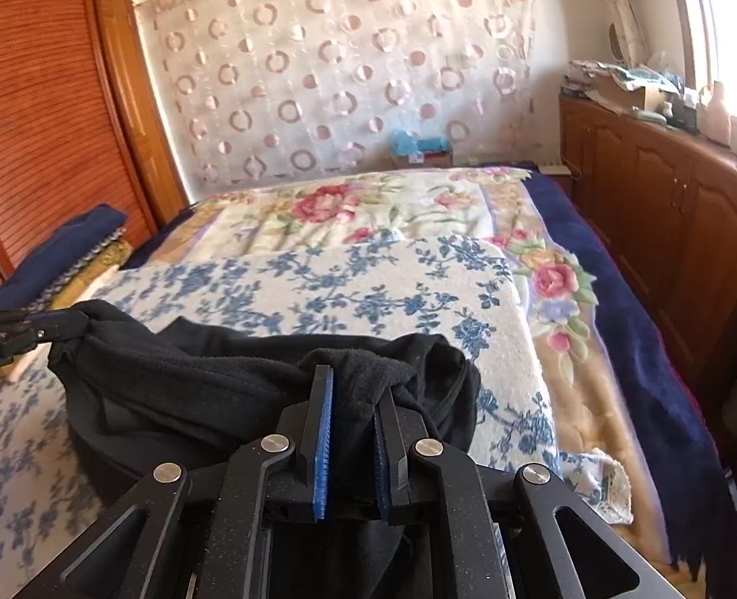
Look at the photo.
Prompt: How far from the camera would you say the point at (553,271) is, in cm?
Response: About 71.0 cm.

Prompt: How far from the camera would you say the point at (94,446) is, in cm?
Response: About 14.1 cm.

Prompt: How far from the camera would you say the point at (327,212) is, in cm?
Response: About 112.9 cm.

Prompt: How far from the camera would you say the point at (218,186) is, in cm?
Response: About 214.1 cm.

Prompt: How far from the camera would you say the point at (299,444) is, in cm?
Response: About 7.9 cm.

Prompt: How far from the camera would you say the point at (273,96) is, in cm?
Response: About 175.7 cm.

